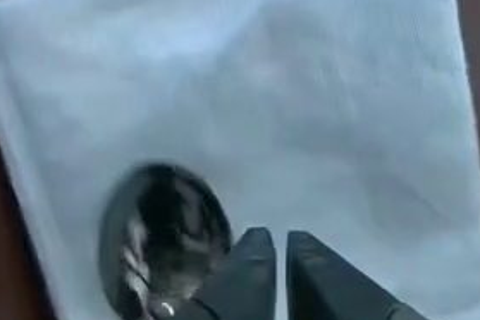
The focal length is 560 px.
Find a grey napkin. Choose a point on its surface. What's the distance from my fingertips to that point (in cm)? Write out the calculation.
Where the fingertips would meet: pixel (286, 260), depth ≈ 11.0 cm
Grey napkin: pixel (240, 54), depth ≈ 14.1 cm
Ahead = object depth - fingertip depth = 14.1 - 11.0 = 3.1 cm
Right of the fingertips ≈ -0.9 cm
Down from the fingertips ≈ -4.6 cm
Distance = √(ahead² + right² + down²) = √(3.1² + (-0.9)² + (-4.6)²) = 5.6 cm
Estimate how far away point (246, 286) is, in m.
0.080
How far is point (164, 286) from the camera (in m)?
0.139
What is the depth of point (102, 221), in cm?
14.0
